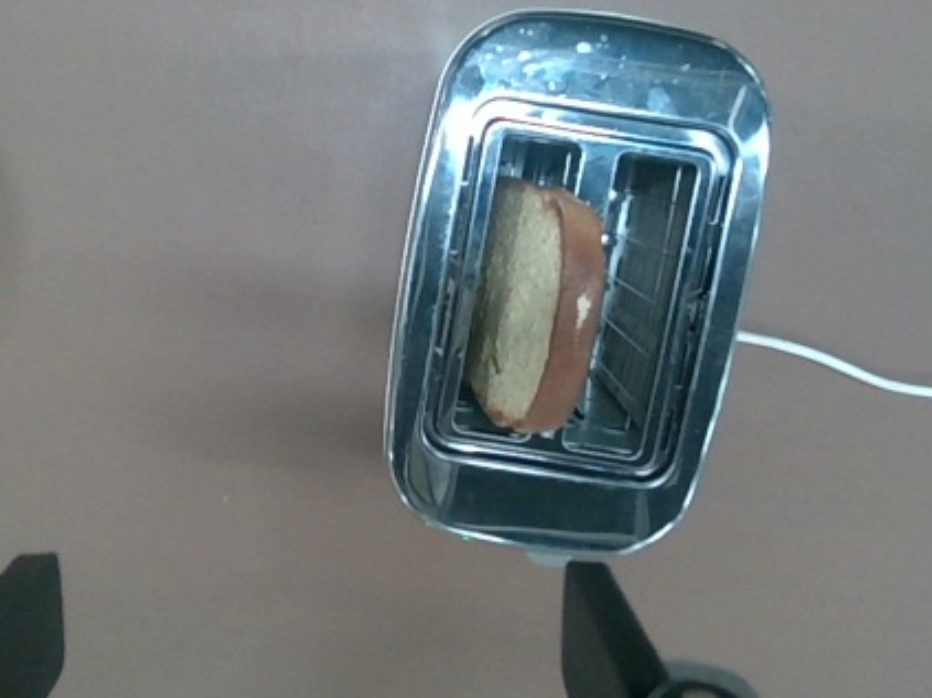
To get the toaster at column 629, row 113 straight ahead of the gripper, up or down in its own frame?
up

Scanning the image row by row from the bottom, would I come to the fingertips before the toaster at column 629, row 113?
yes

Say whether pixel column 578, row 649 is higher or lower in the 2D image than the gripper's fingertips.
lower

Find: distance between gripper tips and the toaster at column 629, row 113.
~27.2 centimeters

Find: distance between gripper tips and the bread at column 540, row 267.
~21.7 centimeters

